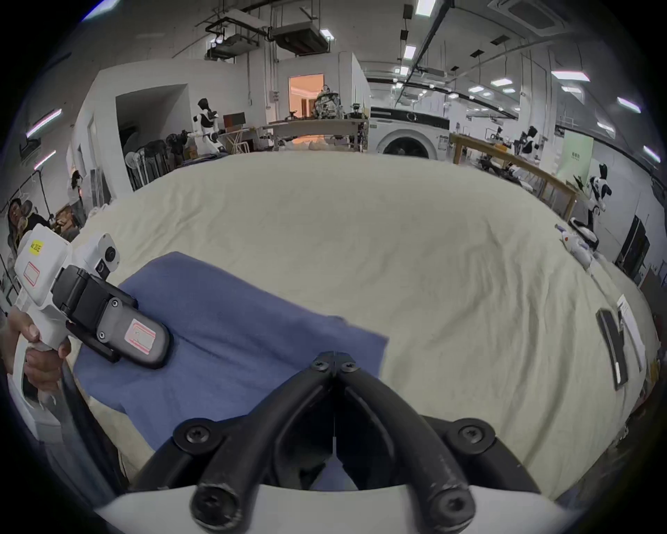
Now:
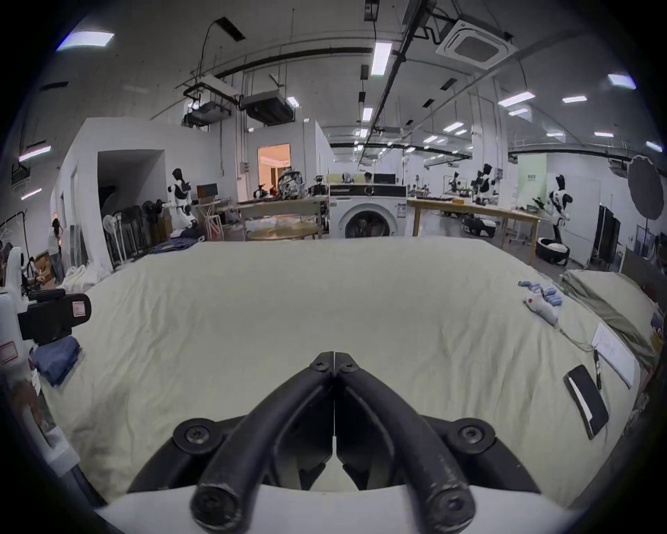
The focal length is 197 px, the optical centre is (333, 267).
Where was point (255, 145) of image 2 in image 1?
[286, 74]
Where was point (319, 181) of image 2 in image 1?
[356, 109]
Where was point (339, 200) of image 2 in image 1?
[380, 122]
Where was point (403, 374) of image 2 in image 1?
[458, 248]
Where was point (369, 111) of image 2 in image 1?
[411, 49]
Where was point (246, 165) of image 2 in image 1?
[276, 94]
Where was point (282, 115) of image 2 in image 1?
[316, 45]
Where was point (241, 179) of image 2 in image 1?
[270, 108]
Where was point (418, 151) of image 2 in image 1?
[461, 99]
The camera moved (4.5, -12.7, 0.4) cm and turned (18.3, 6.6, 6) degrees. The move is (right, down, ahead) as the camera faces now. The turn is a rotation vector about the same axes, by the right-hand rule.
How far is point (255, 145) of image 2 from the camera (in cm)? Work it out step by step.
Match in image 1: (286, 74)
Lens distortion: too large to triangulate
Depth by eye ~ 541.9 cm
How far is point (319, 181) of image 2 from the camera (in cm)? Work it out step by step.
Match in image 1: (356, 109)
Lens distortion: too large to triangulate
Depth by eye ~ 269.4 cm
